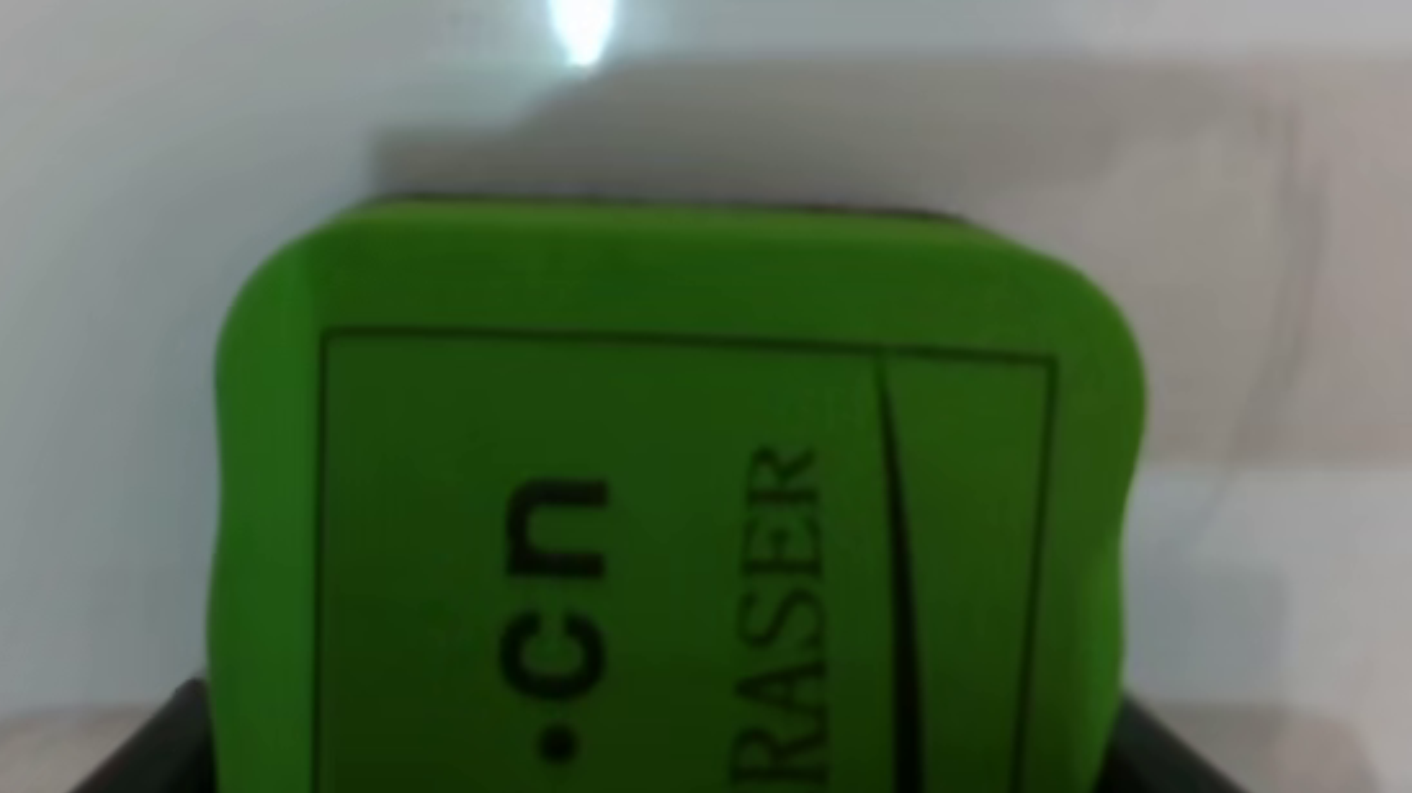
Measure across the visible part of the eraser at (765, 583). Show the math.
Real span ≈ 5.1 cm
Edge pixels: (215, 583), (1122, 583)
Span in pixels = 1122 - 215 = 907 px
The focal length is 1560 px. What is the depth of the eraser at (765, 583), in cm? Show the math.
Distance = focal length × real span / span in pixels = 1560 × 5.1 / 907 = 8.8 cm
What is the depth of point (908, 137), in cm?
10.9
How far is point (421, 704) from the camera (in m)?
0.088
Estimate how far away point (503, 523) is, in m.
0.087
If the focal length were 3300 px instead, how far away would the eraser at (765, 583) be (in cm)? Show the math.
Distance = focal length × real span / span in pixels = 3300 × 5.1 / 907 = 18.6 cm
